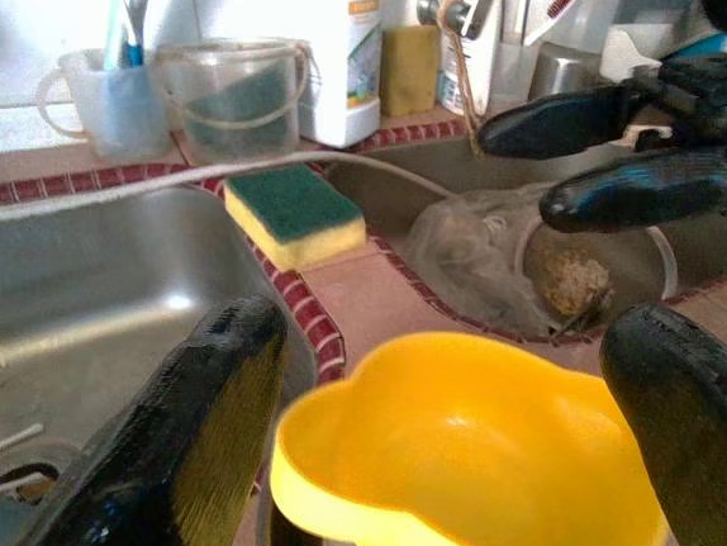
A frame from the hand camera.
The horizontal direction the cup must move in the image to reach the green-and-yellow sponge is right.
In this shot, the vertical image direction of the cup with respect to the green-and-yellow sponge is up.
